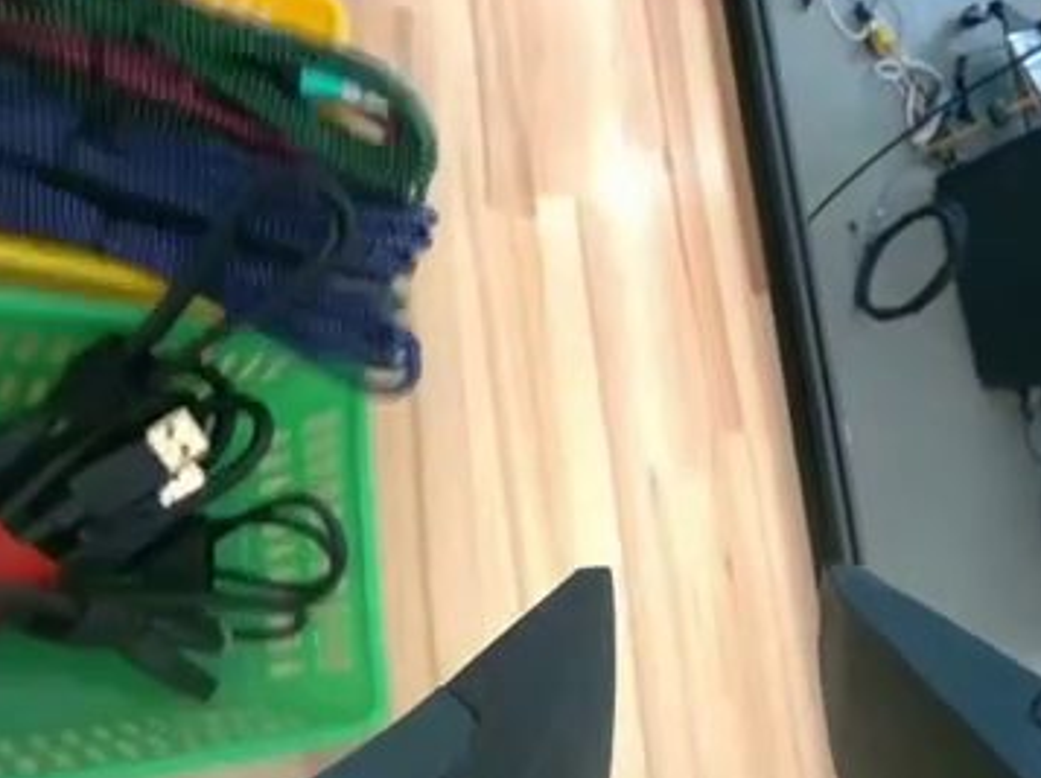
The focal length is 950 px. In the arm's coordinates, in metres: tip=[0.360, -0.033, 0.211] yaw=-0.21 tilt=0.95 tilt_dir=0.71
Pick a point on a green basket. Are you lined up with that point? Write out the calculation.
Green basket: pixel (33, 759)
Spot straight below the gripper: (185, 701)
Offset right in the picture ≈ -0.037 m
Offset up in the picture ≈ -0.016 m
Picture right, in the arm's axes = (cos(yaw), sin(yaw)) = (cos(-0.21), sin(-0.21)) = (0.978, -0.208)
Picture up, in the arm's axes = (-sin(yaw), cos(yaw)) = (0.208, 0.978)
Move = offset right × picture right + offset up × picture up = -0.037 × (0.978, -0.208) + (-0.016) × (0.208, 0.978) = (-0.040, -0.008) m
New position = tip + move = (0.360, -0.033) + (-0.040, -0.008) = (0.320, -0.041) m
Length of the move = √((-0.040)² + (-0.008)²) = 0.041 m
Lined up (within 0.02 m)? 0.041 ≥ 0.02, so no
